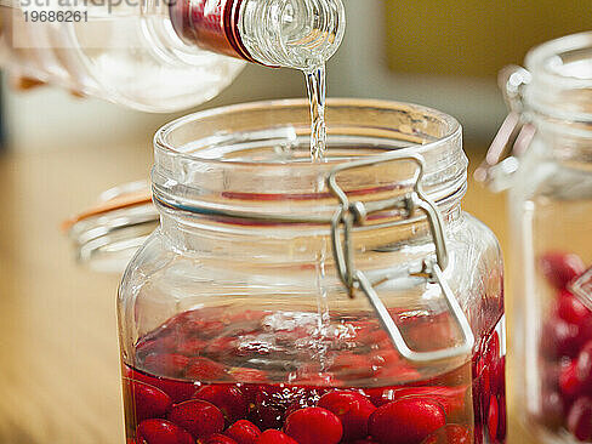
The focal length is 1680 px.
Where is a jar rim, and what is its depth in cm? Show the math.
Location: (283, 164)
Endpoints: (154, 169), (460, 144)
Span in the image = √((460 − 154)² + (169 − 144)²) = 307 px
Actual span ≈ 10.0 cm
Distance = focal length × actual span ÷ span in the image = 1680 × 10.0 ÷ 307 = 54.7 cm
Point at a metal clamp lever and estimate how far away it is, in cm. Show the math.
Location: (428, 265)
Endpoints: (353, 163), (443, 357)
Span in the image = √((443 − 353)² + (357 − 163)²) = 214 px
Actual span ≈ 6.6 cm
Distance = focal length × actual span ÷ span in the image = 1680 × 6.6 ÷ 214 = 51.8 cm
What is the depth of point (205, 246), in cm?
54.8
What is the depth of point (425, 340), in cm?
53.4
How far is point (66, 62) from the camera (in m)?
0.66
